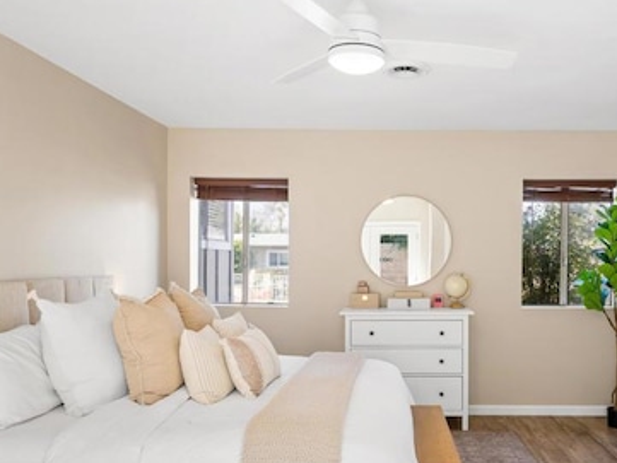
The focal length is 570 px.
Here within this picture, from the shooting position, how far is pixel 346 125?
4898mm

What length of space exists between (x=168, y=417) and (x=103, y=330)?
67 centimetres

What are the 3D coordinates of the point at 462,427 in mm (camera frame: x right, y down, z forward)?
(1227, 1570, 4382)

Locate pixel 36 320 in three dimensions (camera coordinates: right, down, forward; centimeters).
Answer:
(-142, 48, 331)

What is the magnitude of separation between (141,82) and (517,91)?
246 centimetres

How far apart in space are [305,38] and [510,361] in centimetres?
324

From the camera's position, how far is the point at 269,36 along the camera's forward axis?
3.05 meters

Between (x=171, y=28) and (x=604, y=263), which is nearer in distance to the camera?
(x=171, y=28)

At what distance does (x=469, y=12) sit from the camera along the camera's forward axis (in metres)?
2.61

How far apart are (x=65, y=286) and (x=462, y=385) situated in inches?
113

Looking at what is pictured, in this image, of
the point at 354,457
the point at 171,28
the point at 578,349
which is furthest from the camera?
the point at 578,349

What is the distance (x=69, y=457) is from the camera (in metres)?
2.18

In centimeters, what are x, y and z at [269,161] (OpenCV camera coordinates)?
(-32, -60, 515)

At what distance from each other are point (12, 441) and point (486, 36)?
8.93 feet

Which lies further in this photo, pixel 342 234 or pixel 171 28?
pixel 342 234

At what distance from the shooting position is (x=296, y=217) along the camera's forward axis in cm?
509

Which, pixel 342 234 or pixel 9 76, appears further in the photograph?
pixel 342 234

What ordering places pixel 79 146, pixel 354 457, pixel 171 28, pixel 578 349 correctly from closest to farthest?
pixel 354 457
pixel 171 28
pixel 79 146
pixel 578 349

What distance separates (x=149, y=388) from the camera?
106 inches

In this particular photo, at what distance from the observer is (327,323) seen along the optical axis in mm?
5020

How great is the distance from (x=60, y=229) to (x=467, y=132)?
3190mm

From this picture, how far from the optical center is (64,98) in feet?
12.4

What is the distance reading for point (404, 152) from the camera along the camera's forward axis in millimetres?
4973
